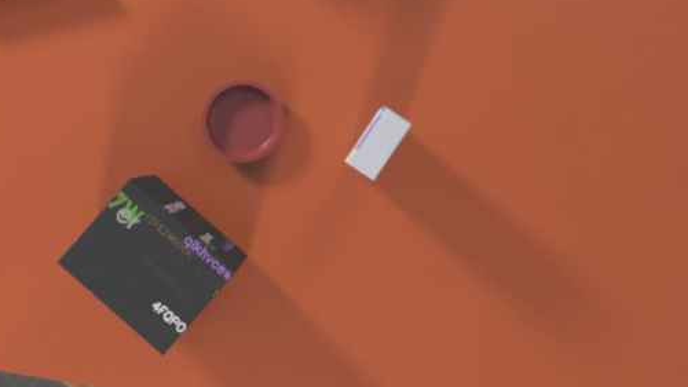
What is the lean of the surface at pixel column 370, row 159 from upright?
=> Around 90 degrees
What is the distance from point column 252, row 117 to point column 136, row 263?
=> Around 149 millimeters
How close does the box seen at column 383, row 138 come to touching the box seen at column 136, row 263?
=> Around 104 millimeters
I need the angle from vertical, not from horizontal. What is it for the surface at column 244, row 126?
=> Around 90 degrees
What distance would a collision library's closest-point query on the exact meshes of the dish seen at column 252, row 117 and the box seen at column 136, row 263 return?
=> Around 44 millimeters
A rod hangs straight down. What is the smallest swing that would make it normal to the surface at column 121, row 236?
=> Around 0 degrees
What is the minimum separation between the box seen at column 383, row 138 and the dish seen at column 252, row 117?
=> Around 52 millimeters
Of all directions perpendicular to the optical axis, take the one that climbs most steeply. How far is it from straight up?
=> Around 87 degrees
